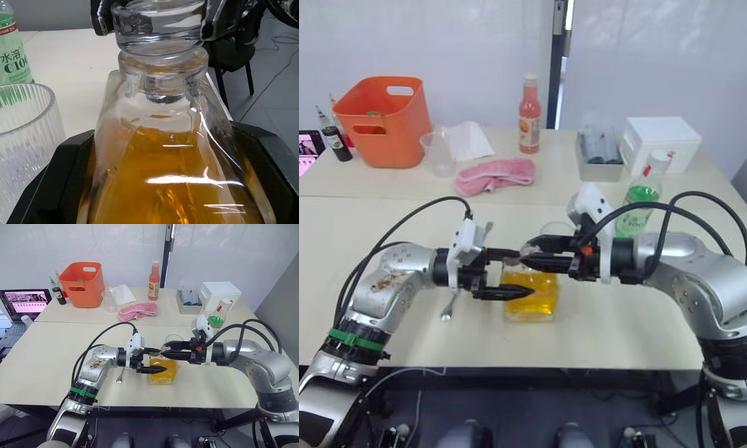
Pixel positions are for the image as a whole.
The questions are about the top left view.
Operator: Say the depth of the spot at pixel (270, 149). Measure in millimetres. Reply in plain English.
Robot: From the viewpoint of this photo, the spot at pixel (270, 149) is 69 millimetres away.
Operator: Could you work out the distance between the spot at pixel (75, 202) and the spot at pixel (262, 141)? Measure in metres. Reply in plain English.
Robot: The Euclidean distance from the spot at pixel (75, 202) to the spot at pixel (262, 141) measures 0.058 metres.
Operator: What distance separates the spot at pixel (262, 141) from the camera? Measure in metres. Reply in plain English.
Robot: The estimated depth of the spot at pixel (262, 141) from the camera is 0.072 metres.
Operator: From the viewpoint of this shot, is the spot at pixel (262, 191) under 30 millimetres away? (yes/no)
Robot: No.
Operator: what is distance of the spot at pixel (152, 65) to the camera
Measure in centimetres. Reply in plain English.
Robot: The spot at pixel (152, 65) lies at roughly 7.1 centimetres from the camera.
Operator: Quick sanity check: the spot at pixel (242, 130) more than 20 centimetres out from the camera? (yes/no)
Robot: No.
